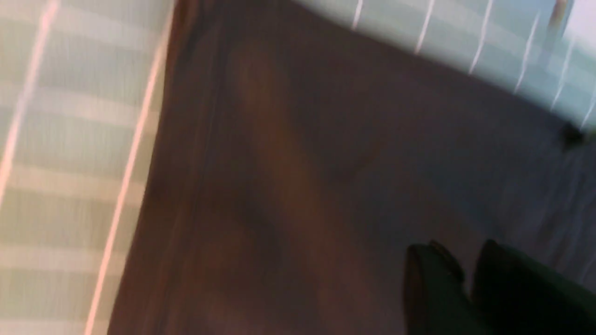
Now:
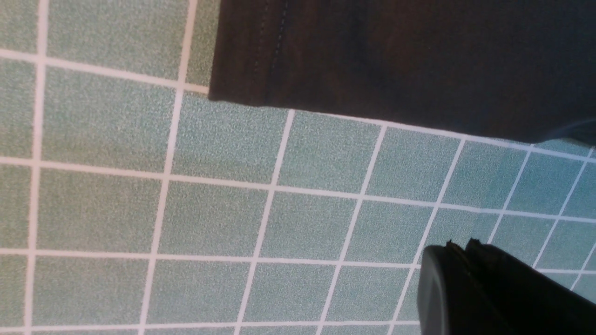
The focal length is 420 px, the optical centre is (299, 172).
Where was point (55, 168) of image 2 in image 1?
out of view
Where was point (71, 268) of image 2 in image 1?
out of view
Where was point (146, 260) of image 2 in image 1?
out of view
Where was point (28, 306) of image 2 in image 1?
out of view
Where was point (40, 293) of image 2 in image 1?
out of view
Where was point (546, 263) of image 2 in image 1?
out of view
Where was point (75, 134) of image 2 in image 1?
out of view
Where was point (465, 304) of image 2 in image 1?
on the gripper
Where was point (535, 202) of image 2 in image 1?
out of view
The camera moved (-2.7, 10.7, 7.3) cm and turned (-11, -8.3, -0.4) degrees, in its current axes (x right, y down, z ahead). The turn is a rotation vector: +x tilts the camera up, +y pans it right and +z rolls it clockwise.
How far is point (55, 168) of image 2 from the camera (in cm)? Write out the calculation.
Match in image 1: out of view, so can't triangulate
Depth: about 16.4 cm
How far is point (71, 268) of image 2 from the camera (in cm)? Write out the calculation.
Match in image 1: out of view, so can't triangulate
Depth: about 18.2 cm
